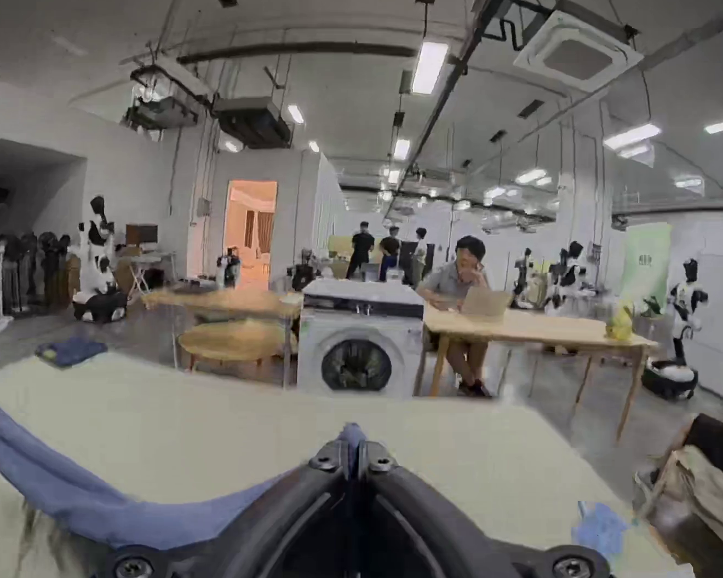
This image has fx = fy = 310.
The surface at <515, 314> appears at a camera distance of 7 ft.
From where the picture was taken, the surface at <396, 342> is about 5 ft away.
When the surface at <278, 129> and the surface at <113, 294> are compared by camera distance, the farther is the surface at <278, 129>.
Seen from the camera, the surface at <121, 342> lies at a depth of 8 ft.
Along the camera's viewing axis, the surface at <254, 143> is 19 ft out.
Taking depth into account, the surface at <113, 294> and the surface at <515, 314> are 14 ft apart.
The surface at <109, 241> lies at roughly 10 ft from the camera.
Straight-line distance, the surface at <278, 129> to the surface at <109, 241>: 12 ft.
